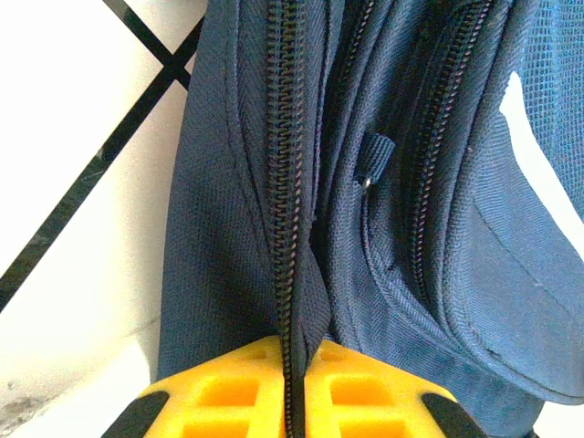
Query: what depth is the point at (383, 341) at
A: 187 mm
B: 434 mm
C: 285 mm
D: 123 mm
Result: D
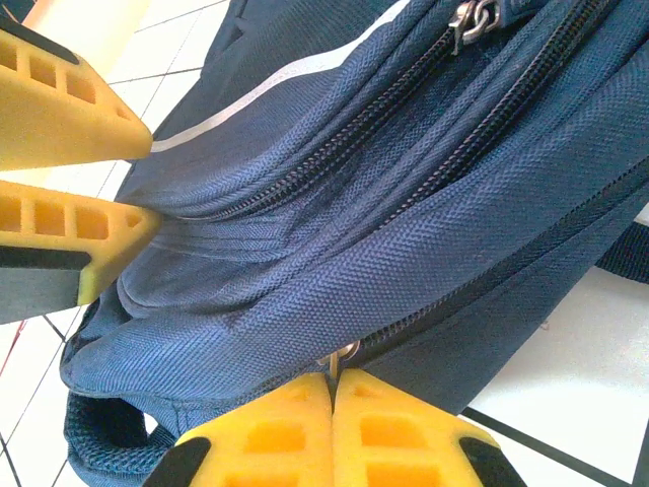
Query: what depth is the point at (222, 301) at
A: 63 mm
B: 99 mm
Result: B
